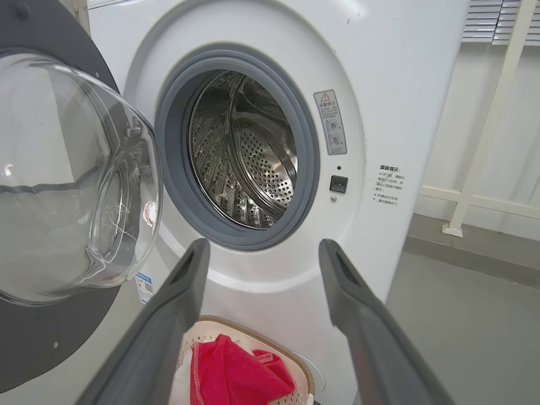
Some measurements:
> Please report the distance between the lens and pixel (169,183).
~21.3 in.
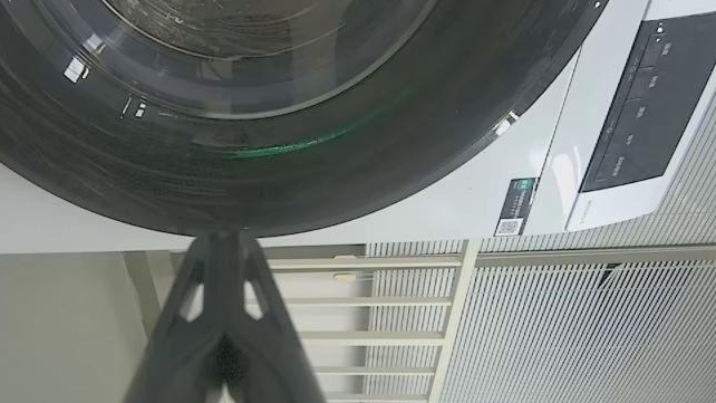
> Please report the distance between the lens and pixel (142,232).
~18.9 in.
